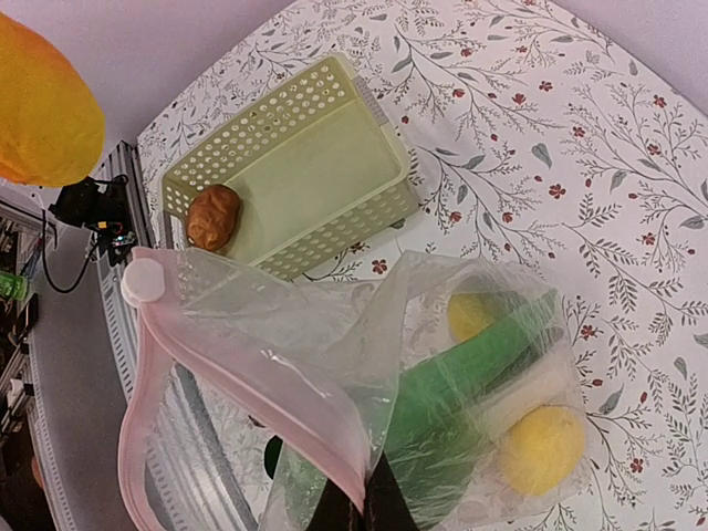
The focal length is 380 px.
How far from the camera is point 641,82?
12.90 inches

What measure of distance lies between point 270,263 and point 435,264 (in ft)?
0.53

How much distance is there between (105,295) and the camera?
56.4 cm

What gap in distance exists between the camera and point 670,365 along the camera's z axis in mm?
252

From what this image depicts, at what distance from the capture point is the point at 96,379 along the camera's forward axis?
1.702 ft

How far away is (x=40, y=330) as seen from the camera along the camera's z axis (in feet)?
2.14

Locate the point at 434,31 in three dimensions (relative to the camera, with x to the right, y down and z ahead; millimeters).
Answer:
(112, -330, 459)

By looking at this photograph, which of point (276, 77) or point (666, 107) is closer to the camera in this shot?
point (666, 107)

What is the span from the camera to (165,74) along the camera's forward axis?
2.124ft

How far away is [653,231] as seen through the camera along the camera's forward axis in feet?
0.95

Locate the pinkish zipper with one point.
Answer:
[226, 371]

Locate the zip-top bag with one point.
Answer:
[332,365]

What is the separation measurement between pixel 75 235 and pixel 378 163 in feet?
2.28

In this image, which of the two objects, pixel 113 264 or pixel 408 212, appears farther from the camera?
pixel 113 264

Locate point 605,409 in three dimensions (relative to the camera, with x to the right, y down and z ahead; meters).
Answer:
(0.223, 0.131, 0.268)

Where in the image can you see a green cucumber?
(465, 371)

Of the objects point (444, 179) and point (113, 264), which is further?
point (113, 264)

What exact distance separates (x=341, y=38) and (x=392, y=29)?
8.5 cm

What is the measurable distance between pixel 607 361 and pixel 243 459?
1.300 feet

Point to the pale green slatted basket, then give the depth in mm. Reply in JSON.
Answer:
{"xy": [282, 111], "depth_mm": 445}

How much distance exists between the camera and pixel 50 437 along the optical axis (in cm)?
54.8
